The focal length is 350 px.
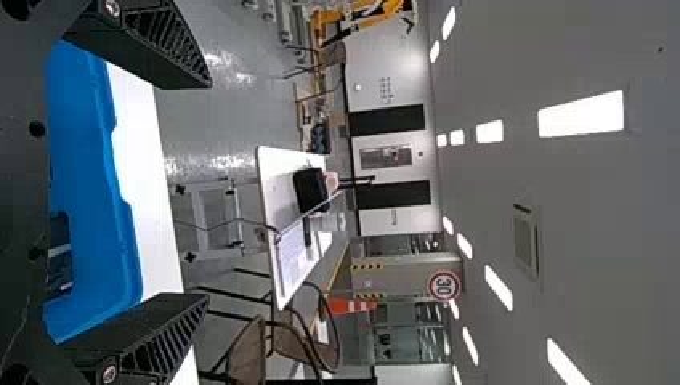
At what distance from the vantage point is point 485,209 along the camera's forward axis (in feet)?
19.341

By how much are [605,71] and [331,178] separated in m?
2.190

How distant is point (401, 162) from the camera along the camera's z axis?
31.608ft

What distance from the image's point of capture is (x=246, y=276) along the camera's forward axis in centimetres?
263.7

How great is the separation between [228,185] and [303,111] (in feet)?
12.522

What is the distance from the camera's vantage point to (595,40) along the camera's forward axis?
2614mm

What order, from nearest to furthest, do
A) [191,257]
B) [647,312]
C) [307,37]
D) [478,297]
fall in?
1. [191,257]
2. [647,312]
3. [307,37]
4. [478,297]

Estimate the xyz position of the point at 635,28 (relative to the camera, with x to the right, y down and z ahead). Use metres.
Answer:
(1.893, -1.047, 2.207)

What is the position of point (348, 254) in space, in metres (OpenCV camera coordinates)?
(0.229, 1.721, 9.481)

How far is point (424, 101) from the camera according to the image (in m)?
9.482

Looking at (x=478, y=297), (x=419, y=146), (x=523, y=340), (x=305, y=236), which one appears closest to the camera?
(x=305, y=236)

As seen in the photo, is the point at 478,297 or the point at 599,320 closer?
the point at 599,320

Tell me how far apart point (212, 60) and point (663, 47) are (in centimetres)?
282.5

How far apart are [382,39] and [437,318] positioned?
8275mm

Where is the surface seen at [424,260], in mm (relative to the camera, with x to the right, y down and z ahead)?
(1997, 1659, 8277)

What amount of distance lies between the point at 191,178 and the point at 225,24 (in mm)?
1385

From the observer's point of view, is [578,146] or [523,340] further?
[523,340]

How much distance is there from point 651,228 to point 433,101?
307.32 inches

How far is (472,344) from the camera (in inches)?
298.15

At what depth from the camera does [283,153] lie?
1490 millimetres

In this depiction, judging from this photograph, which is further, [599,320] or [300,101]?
[300,101]

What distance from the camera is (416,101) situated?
31.156ft

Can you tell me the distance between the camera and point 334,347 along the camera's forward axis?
222.5 cm
